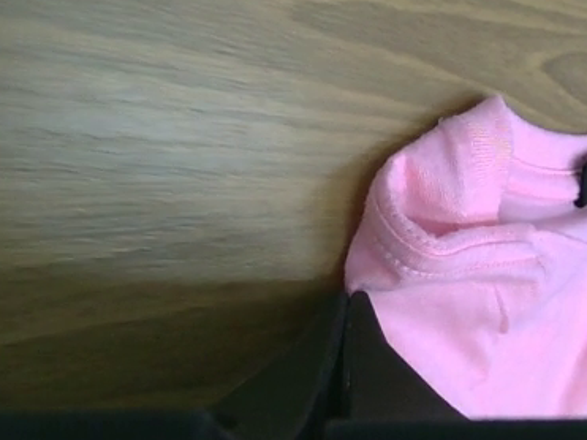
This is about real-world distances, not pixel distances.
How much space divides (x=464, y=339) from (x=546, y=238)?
0.147 ft

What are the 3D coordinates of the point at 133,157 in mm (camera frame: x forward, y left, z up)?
(114, 28, 11)

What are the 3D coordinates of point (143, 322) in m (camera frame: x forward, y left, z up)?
(0.122, 0.028, -0.019)

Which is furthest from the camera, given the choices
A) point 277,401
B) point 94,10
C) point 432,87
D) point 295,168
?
point 432,87

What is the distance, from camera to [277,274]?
0.14 meters

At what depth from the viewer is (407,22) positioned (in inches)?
5.79

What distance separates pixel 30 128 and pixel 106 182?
1.5 centimetres

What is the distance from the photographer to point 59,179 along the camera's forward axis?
0.351 ft

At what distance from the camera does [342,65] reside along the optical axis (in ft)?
0.45

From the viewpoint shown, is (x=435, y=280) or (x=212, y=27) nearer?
(x=212, y=27)

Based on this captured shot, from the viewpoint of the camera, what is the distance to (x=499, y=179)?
0.17m

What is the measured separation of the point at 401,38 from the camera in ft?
0.48

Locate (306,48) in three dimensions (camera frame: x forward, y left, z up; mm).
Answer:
(131, -3, 36)

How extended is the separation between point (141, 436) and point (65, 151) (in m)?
0.08

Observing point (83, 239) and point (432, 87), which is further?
point (432, 87)

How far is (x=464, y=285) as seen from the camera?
0.566 ft

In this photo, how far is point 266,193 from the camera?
13.3 centimetres

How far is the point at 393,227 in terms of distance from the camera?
0.15m

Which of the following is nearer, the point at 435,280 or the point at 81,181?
the point at 81,181

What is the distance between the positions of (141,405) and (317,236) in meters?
0.05

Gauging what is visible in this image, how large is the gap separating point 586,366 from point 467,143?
0.410ft

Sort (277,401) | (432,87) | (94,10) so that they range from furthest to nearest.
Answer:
(432,87) → (94,10) → (277,401)

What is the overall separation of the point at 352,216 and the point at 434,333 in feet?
0.15
